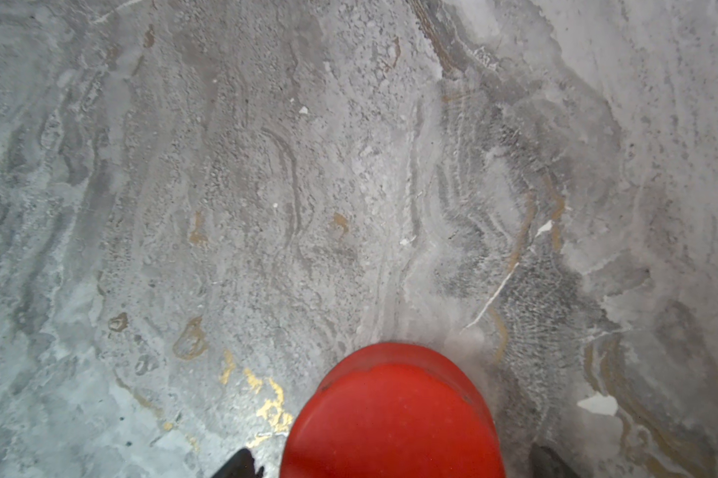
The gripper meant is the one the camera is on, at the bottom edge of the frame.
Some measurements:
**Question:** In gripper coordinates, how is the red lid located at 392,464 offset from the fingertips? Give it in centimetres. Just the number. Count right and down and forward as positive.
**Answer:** [-0.2, -0.8, -0.5]

